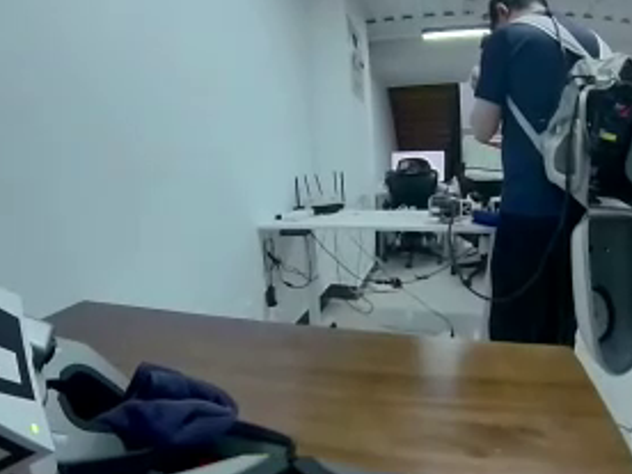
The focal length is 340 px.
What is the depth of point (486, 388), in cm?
37.4
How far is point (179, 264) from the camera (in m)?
1.162
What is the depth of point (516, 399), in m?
0.346
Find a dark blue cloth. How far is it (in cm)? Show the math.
Pixel: (166, 408)
Endpoints: (147, 447), (197, 381)
Apparent size = sqrt((197 - 147)^2 + (447 - 381)^2) = 83 px
Real size: about 5.7 cm
Depth = focal length * real size / apparent size = 340 * 5.7 / 83 = 23.3 cm
